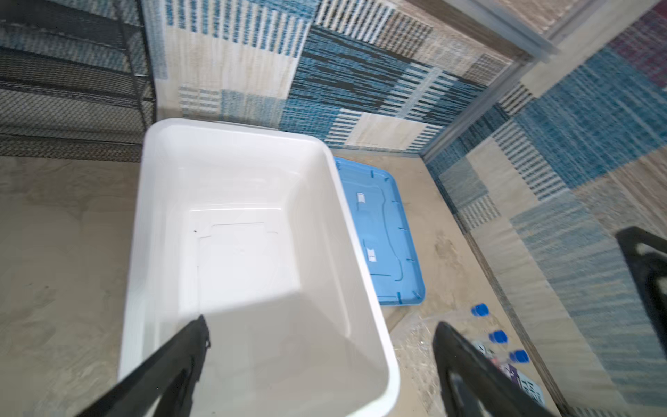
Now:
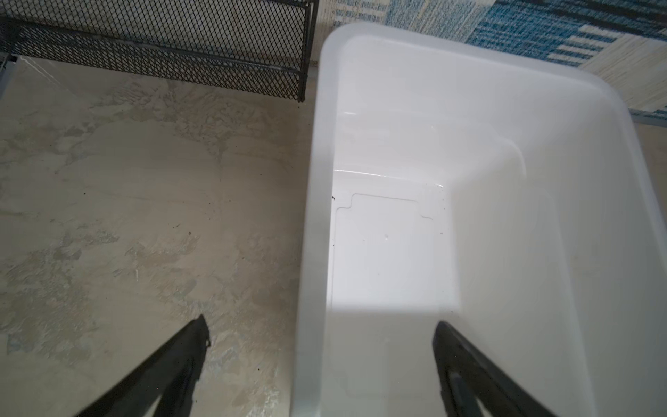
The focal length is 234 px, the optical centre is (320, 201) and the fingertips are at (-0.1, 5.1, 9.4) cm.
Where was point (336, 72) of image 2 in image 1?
[155, 147]
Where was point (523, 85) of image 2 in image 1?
[279, 144]
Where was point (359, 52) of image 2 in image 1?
[175, 135]
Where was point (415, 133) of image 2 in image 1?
[238, 176]
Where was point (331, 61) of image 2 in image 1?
[153, 143]
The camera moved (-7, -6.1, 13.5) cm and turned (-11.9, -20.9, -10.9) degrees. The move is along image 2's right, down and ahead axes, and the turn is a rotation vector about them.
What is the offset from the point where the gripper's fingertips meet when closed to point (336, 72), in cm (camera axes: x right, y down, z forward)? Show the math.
Match in image 1: (155, 147)
Lens distortion: small
Without the rotation = (155, 147) rotated by (11.9, 20.9, 10.9) degrees = (268, 85)
Shift in x = 268 - 336 = -68 px
Pixels from centre = 268 - 320 = -52 px
Depth = (focal length * move right - pixels from centre * move ahead) / shift = (234 * (-7) - (-52) * 13.5) / (-68) = (-1638 - (-702)) / (-68) = -936 / (-68) = 13.8 cm
Right of the camera: about 1.0 cm
Down from the camera: about -7.1 cm
Offset = (right, down, depth) - fingertips = (1.0, -7.1, 13.8) - (-0.1, 5.1, 9.4) = (1.1, -12.2, 4.4) cm
Would the fingertips close on that exact spot? no
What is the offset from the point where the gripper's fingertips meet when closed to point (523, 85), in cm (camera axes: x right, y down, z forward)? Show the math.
Match in image 1: (279, 144)
Lens distortion: small
Without the rotation = (279, 144) rotated by (11.9, 20.9, 10.9) degrees = (383, 89)
Shift in x = 383 - 523 = -140 px
Pixels from centre = 383 - 320 = 63 px
Depth = (focal length * move right - pixels from centre * move ahead) / shift = (234 * (-7) - 63 * 13.5) / (-140) = (-1638 - 850.5) / (-140) = -2488.5 / (-140) = 17.8 cm
Right of the camera: about 15.5 cm
Down from the camera: about -8.2 cm
Offset = (right, down, depth) - fingertips = (15.5, -8.2, 17.8) - (-0.1, 5.1, 9.4) = (15.6, -13.3, 8.4) cm
Would the fingertips close on that exact spot? no
